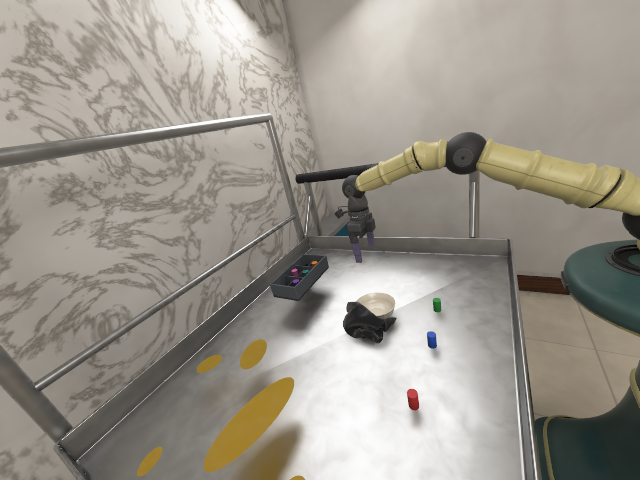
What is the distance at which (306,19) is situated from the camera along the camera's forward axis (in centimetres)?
195.6

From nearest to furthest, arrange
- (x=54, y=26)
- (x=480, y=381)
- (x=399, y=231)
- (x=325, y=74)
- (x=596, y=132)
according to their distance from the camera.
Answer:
(x=480, y=381)
(x=54, y=26)
(x=596, y=132)
(x=325, y=74)
(x=399, y=231)

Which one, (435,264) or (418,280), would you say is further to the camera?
(435,264)

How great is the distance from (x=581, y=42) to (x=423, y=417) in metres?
1.937

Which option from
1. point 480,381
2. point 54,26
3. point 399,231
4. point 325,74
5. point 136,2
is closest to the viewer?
point 480,381

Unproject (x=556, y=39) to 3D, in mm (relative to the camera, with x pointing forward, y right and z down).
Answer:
(1418, 1236, -1047)

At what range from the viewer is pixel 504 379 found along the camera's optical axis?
694 millimetres

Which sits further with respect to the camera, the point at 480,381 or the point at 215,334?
the point at 215,334

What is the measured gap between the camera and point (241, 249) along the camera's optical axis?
1273mm

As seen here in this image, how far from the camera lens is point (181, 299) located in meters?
1.371

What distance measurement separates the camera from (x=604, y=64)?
137.6cm

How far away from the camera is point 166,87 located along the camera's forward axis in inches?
50.79

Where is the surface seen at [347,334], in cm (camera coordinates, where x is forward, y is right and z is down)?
(96.2, 9.7, 33.5)

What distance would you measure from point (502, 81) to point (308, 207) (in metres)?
1.357

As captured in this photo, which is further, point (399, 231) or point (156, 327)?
point (399, 231)

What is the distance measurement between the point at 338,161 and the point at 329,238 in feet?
3.218

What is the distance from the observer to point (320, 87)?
2121 mm

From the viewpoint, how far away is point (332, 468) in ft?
1.966

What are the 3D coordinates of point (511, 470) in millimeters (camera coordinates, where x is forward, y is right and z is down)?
(529, 374, 450)

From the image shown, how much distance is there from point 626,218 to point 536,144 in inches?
54.43

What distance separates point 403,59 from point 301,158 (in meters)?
0.973

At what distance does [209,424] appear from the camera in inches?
30.02

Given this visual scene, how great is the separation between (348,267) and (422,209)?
1081 mm
